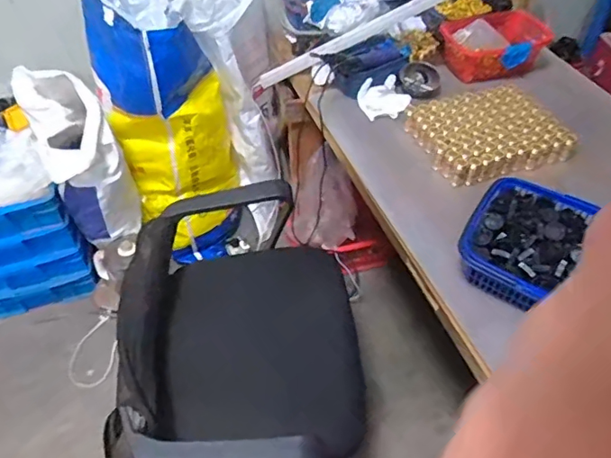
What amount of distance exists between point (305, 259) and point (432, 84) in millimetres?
572

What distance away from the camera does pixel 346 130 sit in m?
1.312

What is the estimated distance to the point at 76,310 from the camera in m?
1.634

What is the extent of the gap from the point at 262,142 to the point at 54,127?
22.82 inches

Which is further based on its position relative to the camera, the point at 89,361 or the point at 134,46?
the point at 89,361

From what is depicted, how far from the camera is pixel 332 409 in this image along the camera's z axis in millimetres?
1284

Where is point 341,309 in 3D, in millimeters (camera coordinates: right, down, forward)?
(88, 191, 1254)

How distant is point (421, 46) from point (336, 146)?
0.479m

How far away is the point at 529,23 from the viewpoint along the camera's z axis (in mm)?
1344

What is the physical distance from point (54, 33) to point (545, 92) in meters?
1.507

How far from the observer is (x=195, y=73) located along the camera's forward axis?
1346 mm

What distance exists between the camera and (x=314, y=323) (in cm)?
126.2

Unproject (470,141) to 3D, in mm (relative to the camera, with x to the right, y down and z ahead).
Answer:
(374, -198, 1148)

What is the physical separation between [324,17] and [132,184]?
2.485 feet

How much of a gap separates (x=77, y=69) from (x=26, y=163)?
0.377 meters

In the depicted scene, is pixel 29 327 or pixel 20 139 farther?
pixel 29 327

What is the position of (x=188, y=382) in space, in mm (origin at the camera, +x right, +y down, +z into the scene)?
(-277, 365, 1255)

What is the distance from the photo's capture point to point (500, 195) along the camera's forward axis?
3.311 ft

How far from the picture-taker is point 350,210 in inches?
62.02

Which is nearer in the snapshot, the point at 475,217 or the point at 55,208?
the point at 475,217

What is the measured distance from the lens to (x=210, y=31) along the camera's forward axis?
131.0cm

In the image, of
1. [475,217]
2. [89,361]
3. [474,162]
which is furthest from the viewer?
[89,361]

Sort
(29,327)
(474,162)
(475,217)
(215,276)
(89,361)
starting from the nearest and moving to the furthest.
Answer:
(475,217) → (474,162) → (215,276) → (89,361) → (29,327)
